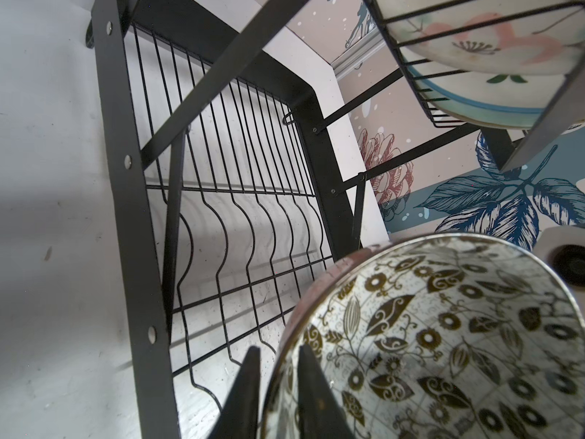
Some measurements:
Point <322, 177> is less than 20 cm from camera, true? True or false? False
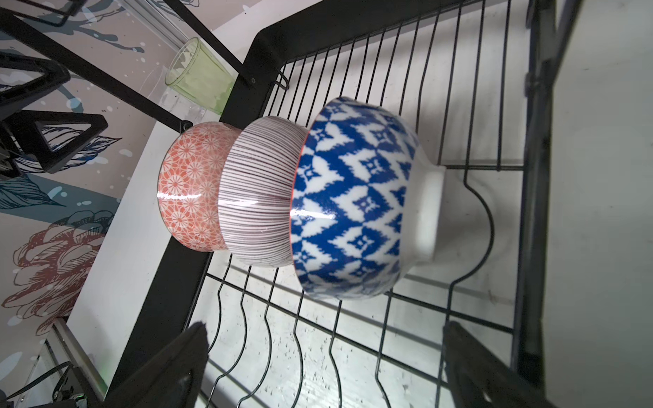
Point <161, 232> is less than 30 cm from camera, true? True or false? False
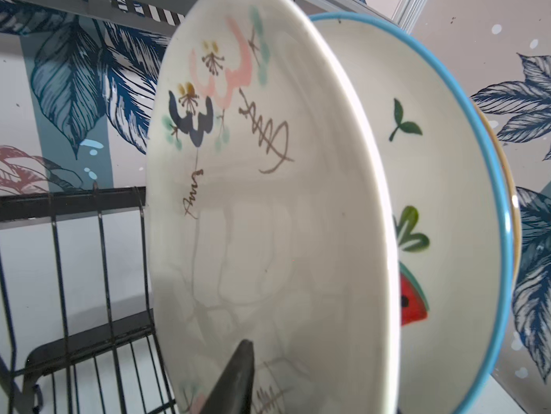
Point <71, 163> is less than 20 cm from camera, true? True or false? False
